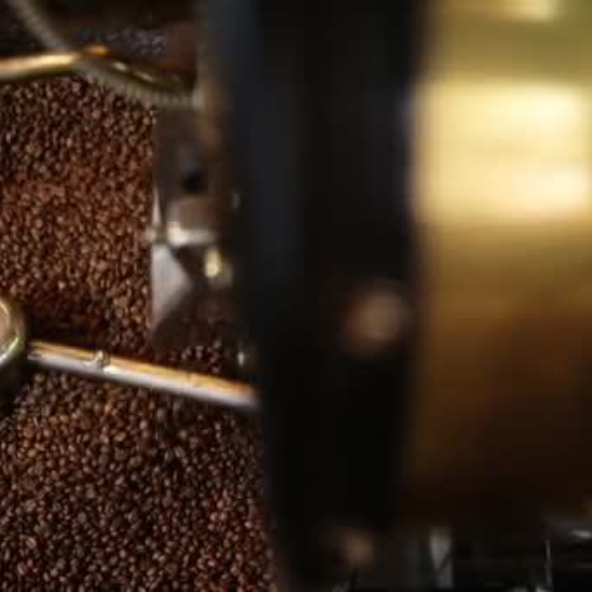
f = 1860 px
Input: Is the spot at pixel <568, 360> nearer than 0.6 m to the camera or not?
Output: no
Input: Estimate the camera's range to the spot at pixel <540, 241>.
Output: 85.6 cm
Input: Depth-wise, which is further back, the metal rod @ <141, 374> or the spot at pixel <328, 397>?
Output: the metal rod @ <141, 374>
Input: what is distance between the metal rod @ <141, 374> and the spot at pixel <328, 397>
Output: 42.6 cm
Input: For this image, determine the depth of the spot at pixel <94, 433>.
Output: 130.8 cm
